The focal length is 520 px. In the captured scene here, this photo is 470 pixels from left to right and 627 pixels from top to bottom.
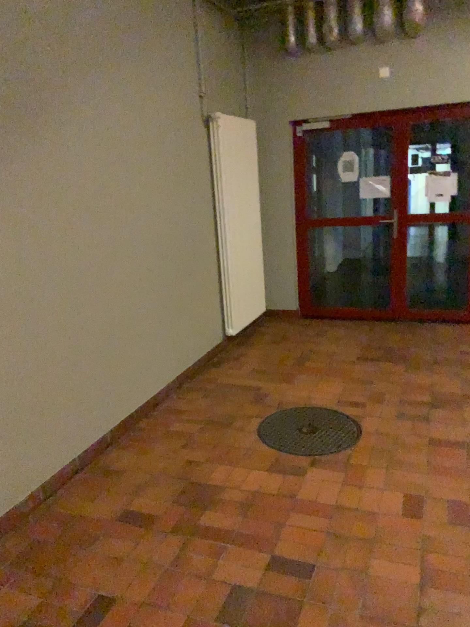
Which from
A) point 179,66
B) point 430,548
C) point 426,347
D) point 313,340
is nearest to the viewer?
point 430,548

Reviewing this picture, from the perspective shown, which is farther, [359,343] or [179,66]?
[359,343]

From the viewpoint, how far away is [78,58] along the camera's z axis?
9.67ft

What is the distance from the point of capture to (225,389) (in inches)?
159

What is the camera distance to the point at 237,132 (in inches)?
194

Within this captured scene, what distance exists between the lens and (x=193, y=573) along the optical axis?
218 cm

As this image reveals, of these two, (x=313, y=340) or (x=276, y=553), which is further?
(x=313, y=340)

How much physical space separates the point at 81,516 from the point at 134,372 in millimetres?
1202

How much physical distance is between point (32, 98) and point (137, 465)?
2.07 meters

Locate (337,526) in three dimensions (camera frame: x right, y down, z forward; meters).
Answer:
(0.48, 1.01, 2.38)

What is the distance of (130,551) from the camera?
7.65 ft

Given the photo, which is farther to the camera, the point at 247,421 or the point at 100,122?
the point at 247,421

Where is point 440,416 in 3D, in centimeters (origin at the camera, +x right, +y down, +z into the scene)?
(134, 71, 338)

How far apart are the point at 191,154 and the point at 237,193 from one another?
0.71 meters

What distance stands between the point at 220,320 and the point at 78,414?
2046 mm

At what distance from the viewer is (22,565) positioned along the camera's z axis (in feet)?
7.46

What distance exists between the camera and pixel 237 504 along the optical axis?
8.56ft

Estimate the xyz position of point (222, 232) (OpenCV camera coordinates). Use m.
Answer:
(-0.10, -0.67, 4.74)

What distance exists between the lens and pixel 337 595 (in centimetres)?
200

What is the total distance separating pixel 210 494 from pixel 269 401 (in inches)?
46.3

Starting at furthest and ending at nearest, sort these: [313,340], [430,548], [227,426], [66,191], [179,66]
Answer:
[313,340] > [179,66] > [227,426] > [66,191] > [430,548]

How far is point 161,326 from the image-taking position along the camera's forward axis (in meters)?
3.97

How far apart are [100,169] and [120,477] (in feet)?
5.99
